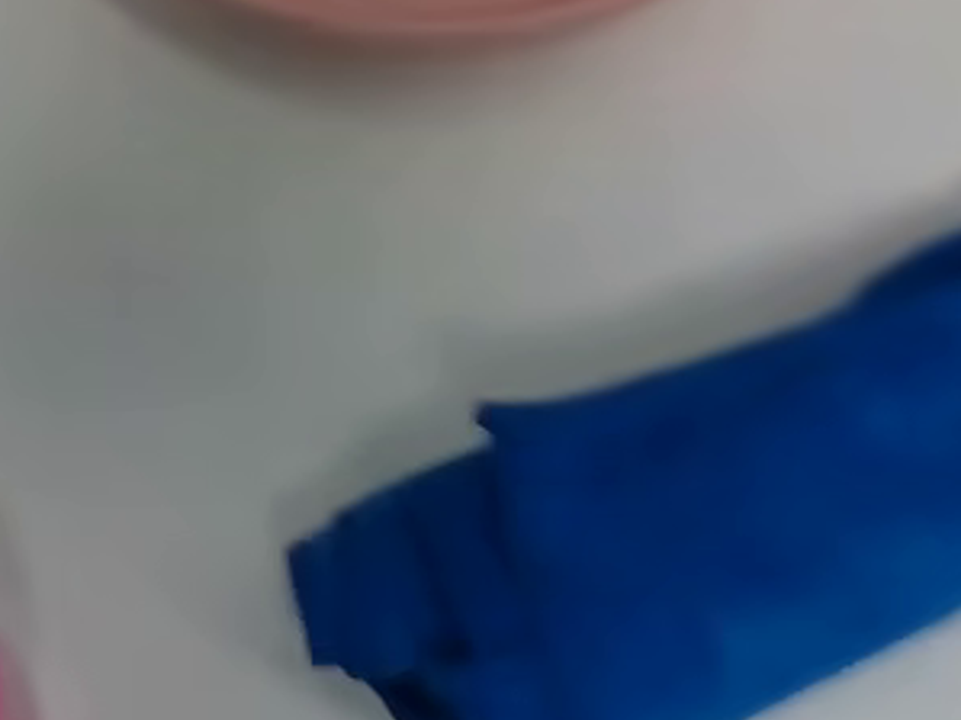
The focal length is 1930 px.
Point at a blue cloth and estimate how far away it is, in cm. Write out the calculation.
Position in the image: (795, 528)
Opposite edges: (738, 347), (876, 651)
Span in pixels = √((876 − 738)² + (651 − 347)²) = 334 px
True span ≈ 6.5 cm
Depth = focal length × true span ÷ span in pixels = 1930 × 6.5 ÷ 334 = 37.6 cm
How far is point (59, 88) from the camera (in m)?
0.472
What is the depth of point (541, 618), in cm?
36.7
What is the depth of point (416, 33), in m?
0.440
